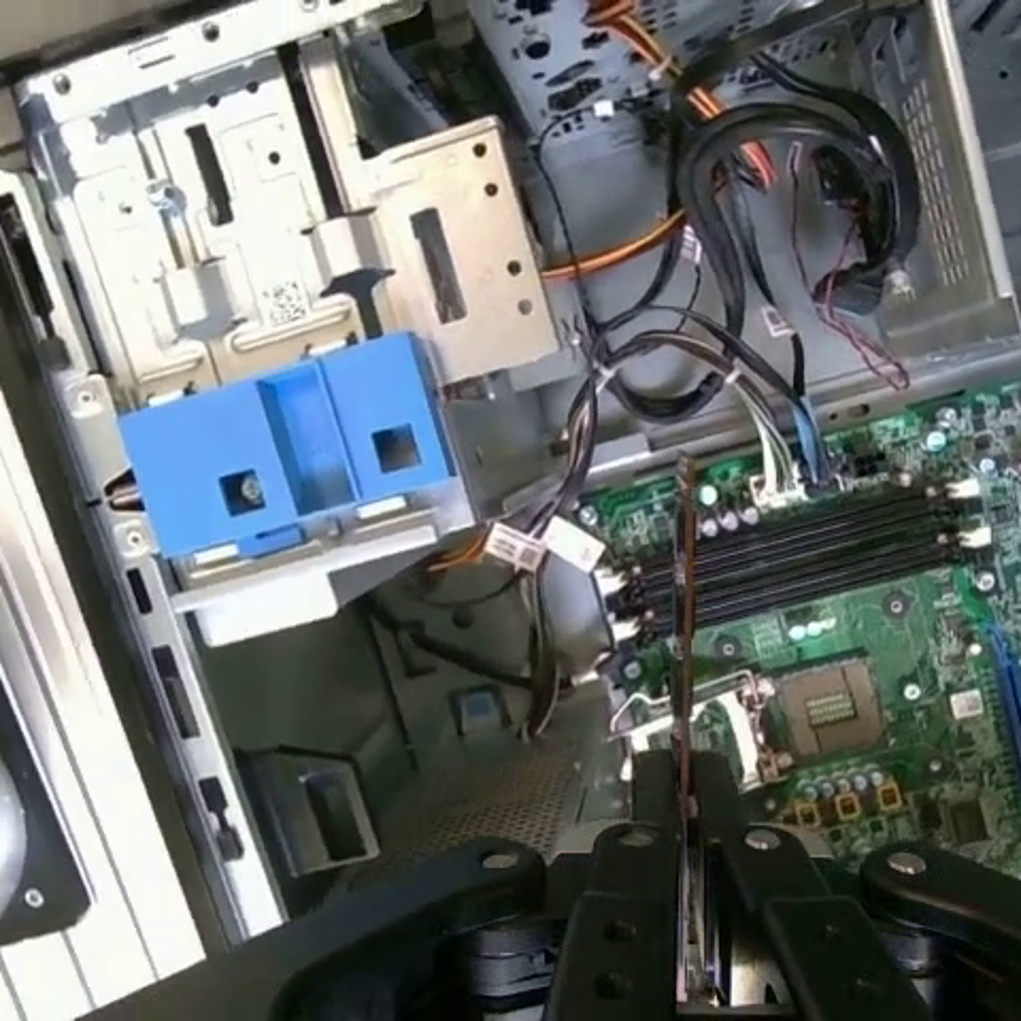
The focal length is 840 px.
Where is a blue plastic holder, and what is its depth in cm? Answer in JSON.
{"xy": [247, 462], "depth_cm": 21.4}
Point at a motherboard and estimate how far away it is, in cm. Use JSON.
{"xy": [947, 654], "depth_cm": 36.4}
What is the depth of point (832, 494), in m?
0.35
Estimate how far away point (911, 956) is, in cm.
10.0
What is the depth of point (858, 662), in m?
0.36
